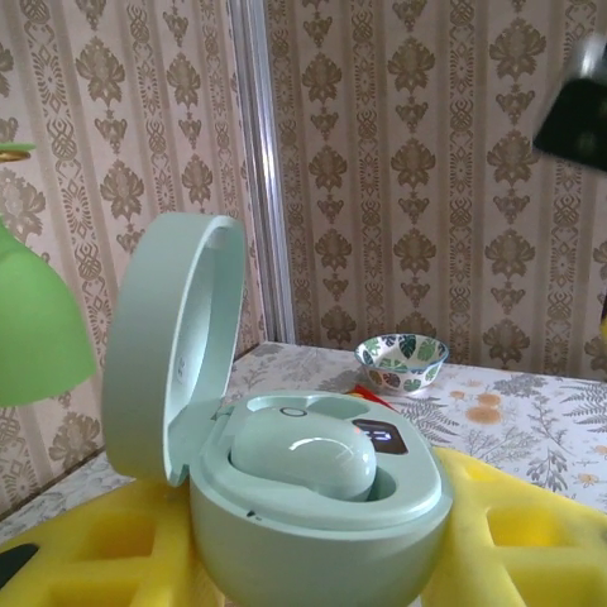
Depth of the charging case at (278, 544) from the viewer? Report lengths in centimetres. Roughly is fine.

It's roughly 6 centimetres from the lens.

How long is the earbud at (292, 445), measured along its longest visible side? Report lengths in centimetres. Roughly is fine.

About 2 centimetres, I think.

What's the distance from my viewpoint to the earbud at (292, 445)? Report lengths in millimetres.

Looks like 67 millimetres.

